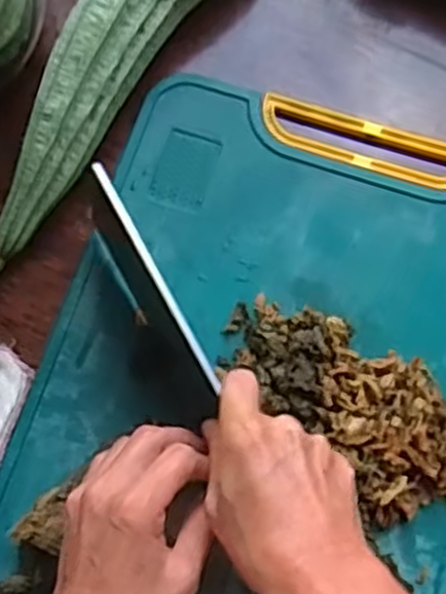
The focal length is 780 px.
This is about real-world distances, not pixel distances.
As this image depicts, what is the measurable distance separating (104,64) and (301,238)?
0.537ft

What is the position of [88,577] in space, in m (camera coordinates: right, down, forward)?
(-0.065, 0.136, 0.366)

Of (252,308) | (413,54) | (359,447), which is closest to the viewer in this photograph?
(359,447)

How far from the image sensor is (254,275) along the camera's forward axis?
49.2 centimetres

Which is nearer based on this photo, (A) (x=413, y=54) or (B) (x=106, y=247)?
(B) (x=106, y=247)

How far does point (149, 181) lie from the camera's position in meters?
0.511

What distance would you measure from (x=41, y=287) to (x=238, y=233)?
5.16 inches

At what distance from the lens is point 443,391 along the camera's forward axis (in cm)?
47.7

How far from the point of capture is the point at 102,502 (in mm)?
374

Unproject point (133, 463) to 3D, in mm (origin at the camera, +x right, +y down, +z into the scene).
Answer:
(-46, 86, 391)

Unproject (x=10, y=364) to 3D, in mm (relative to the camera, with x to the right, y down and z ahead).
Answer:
(-132, 42, 473)

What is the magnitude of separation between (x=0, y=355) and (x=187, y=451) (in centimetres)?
15.1

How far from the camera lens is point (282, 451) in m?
0.368

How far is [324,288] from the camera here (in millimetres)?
488

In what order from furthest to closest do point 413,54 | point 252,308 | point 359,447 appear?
point 413,54 → point 252,308 → point 359,447

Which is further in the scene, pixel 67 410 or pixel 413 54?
pixel 413 54

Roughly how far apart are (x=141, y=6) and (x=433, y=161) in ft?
0.691

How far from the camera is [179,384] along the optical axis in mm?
481

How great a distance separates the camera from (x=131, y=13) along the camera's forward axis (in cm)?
49.2

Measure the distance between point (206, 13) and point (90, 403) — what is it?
0.275m

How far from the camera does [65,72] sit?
19.03 inches

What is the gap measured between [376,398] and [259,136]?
0.613 feet

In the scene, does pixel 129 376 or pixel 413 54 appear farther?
pixel 413 54
